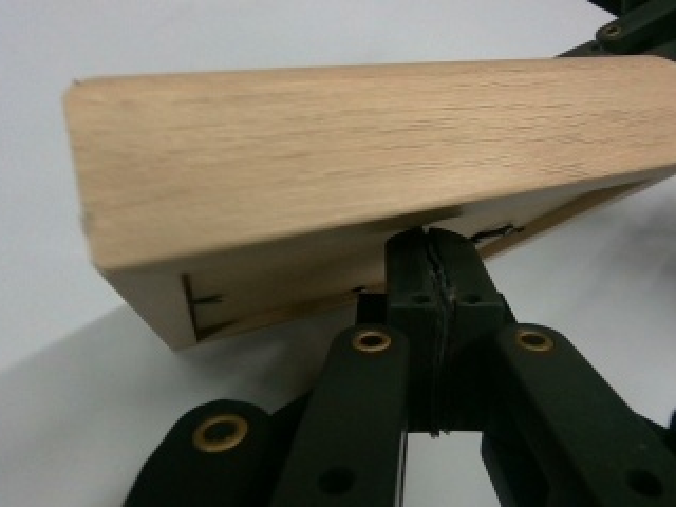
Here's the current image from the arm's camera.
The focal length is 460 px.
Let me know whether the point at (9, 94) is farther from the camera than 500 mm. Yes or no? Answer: No.
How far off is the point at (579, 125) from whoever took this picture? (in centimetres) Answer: 8.2 cm.
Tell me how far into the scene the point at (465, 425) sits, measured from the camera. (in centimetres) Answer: 7.9 cm.
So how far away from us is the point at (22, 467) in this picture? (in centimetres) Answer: 14.1 cm.
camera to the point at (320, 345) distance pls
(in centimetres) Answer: 17.6 cm.
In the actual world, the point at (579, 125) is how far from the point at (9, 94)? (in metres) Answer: 0.267 m.
